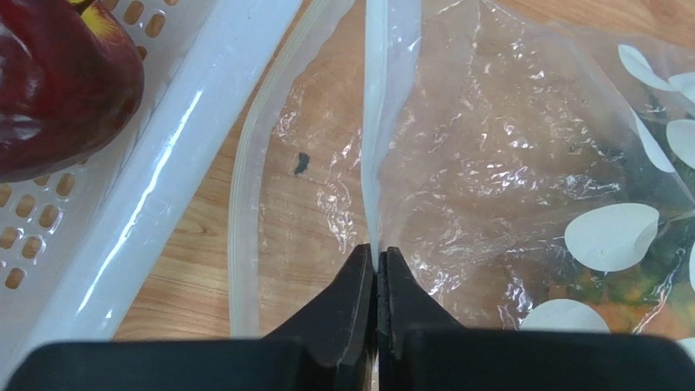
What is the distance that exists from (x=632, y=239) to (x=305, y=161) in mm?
172

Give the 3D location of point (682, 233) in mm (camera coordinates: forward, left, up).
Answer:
(230, -175, -20)

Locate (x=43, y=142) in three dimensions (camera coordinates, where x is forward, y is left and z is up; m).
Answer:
(0.154, 0.098, 0.017)

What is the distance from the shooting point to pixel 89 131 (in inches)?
6.46

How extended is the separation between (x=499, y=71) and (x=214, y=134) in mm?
166

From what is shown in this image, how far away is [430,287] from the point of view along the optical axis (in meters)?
0.240

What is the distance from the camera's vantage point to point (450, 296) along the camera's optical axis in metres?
0.241

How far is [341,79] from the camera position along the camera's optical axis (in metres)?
0.223

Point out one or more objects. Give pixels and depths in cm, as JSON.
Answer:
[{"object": "zip-top bag", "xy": [527, 154], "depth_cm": 23.6}, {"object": "white zip strip", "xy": [375, 89], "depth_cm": 20.3}, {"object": "white basket", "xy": [196, 101], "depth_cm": 11.5}]

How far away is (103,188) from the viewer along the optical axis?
0.701 feet

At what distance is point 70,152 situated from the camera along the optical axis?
0.165 m

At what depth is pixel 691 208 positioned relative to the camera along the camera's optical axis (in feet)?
0.752

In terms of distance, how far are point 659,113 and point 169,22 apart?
0.249m

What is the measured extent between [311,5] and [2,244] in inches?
6.84

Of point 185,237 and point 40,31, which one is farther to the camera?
point 185,237

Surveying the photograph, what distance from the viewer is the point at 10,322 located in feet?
0.711

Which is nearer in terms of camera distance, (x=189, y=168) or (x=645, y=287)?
(x=189, y=168)

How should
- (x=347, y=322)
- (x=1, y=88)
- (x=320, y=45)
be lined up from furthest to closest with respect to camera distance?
(x=320, y=45), (x=1, y=88), (x=347, y=322)
